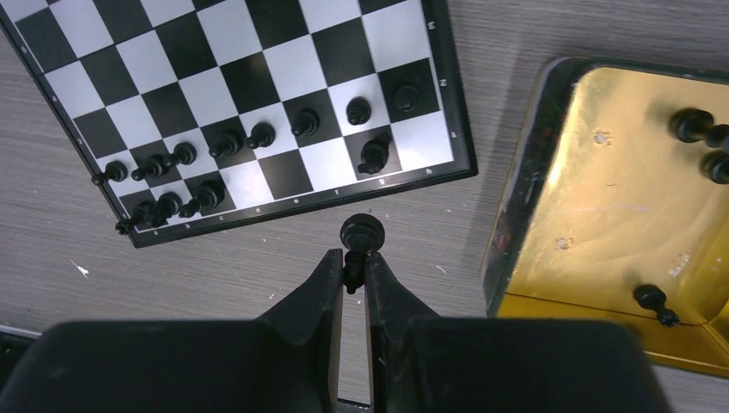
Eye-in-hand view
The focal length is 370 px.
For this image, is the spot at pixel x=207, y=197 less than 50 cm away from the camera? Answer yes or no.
Yes.
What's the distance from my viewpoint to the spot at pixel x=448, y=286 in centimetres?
29.8 cm.
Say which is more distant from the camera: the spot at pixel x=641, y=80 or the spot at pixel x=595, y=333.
The spot at pixel x=641, y=80.
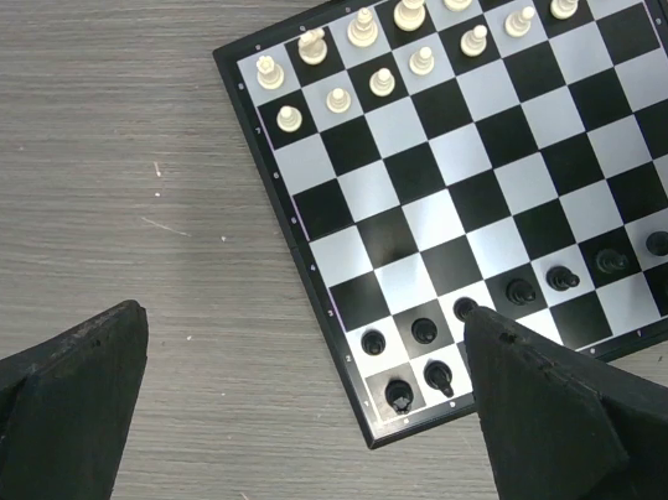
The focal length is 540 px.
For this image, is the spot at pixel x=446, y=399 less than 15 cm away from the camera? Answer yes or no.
No.
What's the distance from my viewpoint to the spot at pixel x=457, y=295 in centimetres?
34.7 cm.
